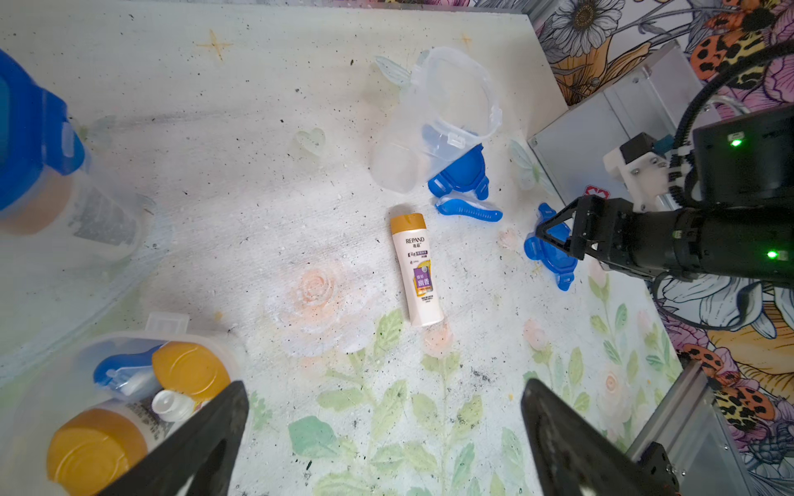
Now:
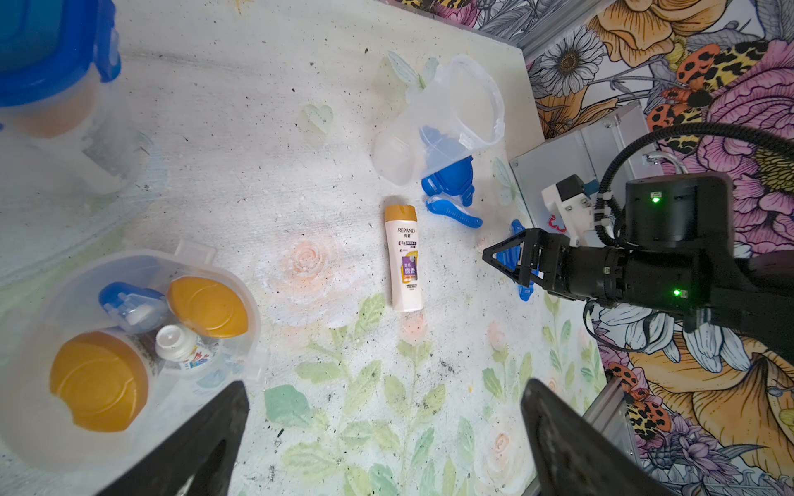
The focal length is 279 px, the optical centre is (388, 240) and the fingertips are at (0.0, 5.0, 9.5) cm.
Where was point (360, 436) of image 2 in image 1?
[392, 460]
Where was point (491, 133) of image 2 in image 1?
[487, 124]
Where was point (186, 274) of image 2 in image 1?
[169, 341]
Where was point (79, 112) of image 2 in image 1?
[58, 202]
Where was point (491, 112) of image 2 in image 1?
[484, 100]
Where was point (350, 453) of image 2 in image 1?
[384, 479]
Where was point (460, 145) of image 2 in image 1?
[450, 146]
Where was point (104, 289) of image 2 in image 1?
[99, 365]
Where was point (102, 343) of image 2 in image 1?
[93, 424]
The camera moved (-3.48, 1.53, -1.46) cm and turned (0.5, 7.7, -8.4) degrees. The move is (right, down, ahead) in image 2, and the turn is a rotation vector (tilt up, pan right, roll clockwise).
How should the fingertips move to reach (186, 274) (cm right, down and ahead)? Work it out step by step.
In image 1: (169, 341)
Lens distortion: small
Without the rotation = (169, 341) rotated by (-0.5, -7.7, 8.4) degrees = (85, 317)
Disparity in x = 85 - 186 = -101 px
Pixels from centre = 85 - 388 = -303 px
Depth = (focal length * move right - pixels from centre * move ahead) / disparity = (279 * (-3.48) - (-303) * (-1.46)) / (-101) = (-970.92 - 442.38) / (-101) = -1413.3 / (-101) = 14.0 cm
Right of the camera = (x - centre x) * depth / focal length = (186 - 388) * 14.0 / 279 = -10.1 cm
Down from the camera = (y - centre y) * depth / focal length = (274 - 240) * 14.0 / 279 = 1.7 cm
Offset = (right, down, depth) - fingertips = (-10.1, 1.7, 14.0) - (0.0, 5.0, 9.5) = (-10.1, -3.3, 4.5) cm
Is that point where the fingertips would close? no
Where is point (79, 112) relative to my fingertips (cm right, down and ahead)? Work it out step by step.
In image 1: (58, 202)
Lens distortion: small
Without the rotation = (58, 202) rotated by (-0.5, -7.7, 8.4) degrees = (-37, 137)
Disparity in x = -37 - 79 = -116 px
Pixels from centre = -37 - 388 = -425 px
Depth = (focal length * move right - pixels from centre * move ahead) / disparity = (279 * (-3.48) - (-425) * (-1.46)) / (-116) = (-970.92 - 620.5) / (-116) = -1591.42 / (-116) = 13.7 cm
Right of the camera: about -15.2 cm
Down from the camera: about -5.9 cm
Offset = (right, down, depth) - fingertips = (-15.2, -5.9, 13.7) - (0.0, 5.0, 9.5) = (-15.2, -10.9, 4.2) cm
Is that point where the fingertips would close? no
